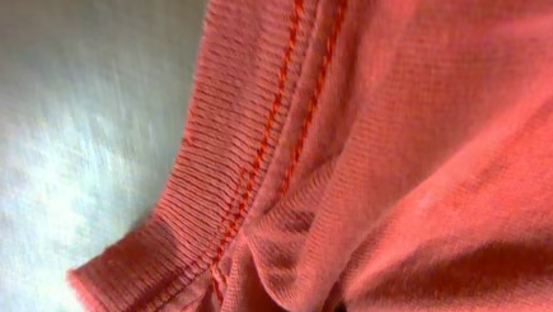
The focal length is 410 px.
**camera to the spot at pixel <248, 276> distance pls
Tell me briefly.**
Maybe 92 mm.

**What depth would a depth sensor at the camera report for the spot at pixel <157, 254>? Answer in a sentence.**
That's 99 mm.

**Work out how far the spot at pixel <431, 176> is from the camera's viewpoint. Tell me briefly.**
About 77 mm from the camera.

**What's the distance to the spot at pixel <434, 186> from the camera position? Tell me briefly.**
78 mm or so.

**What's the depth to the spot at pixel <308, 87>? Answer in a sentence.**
Its depth is about 77 mm.

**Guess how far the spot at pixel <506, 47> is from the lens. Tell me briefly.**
Somewhere near 66 mm.

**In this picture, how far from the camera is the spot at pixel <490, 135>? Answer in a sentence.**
The camera is 72 mm from the spot at pixel <490, 135>.

